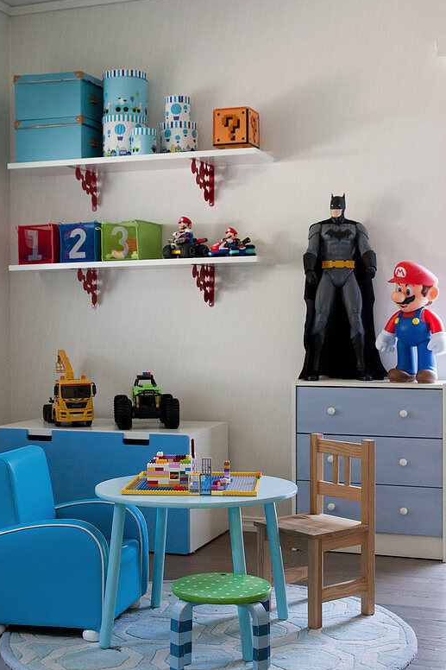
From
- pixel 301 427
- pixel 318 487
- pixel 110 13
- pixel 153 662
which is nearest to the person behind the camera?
pixel 153 662

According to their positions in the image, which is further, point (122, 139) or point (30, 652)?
point (122, 139)

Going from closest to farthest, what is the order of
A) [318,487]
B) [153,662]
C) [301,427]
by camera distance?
[153,662] < [318,487] < [301,427]

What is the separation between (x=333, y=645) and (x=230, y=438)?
6.18 feet

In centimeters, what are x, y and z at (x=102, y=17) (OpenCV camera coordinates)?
(-68, -179, 492)

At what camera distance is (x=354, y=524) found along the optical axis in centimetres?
319

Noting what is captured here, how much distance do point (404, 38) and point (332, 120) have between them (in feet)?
1.71

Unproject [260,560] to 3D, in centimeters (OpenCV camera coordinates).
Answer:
(14, 84, 326)

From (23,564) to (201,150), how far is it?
8.23 feet

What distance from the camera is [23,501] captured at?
3.13 m

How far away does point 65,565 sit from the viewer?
9.59 feet

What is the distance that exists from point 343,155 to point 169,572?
224 centimetres

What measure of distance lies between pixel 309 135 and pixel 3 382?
2213 millimetres

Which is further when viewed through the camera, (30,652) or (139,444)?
(139,444)

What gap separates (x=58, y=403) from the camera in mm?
4395

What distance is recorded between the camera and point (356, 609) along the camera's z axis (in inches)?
130

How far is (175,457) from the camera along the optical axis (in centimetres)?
304

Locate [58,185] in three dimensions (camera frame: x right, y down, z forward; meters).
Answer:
(-0.95, -0.86, 5.01)

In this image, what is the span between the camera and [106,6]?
4904 mm

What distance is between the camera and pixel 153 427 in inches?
170

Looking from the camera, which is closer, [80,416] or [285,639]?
[285,639]

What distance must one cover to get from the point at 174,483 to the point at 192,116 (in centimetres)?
247

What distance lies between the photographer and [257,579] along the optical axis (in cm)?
269
